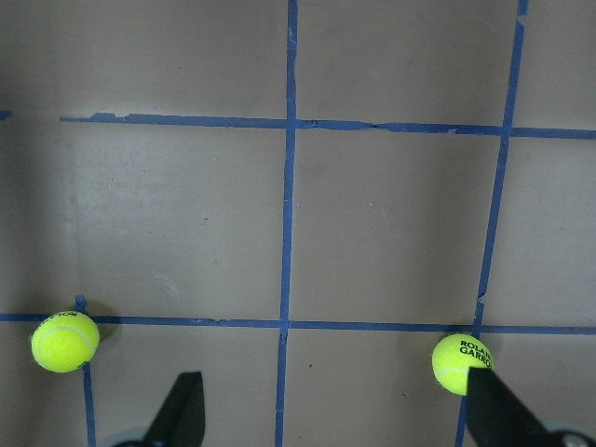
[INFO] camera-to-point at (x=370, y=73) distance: 46 cm
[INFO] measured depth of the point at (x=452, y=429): 57 cm
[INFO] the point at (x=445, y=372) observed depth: 49 cm
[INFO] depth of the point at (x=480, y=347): 50 cm
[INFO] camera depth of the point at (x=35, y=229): 49 cm
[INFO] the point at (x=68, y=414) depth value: 55 cm
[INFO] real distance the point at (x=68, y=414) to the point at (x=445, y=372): 48 cm
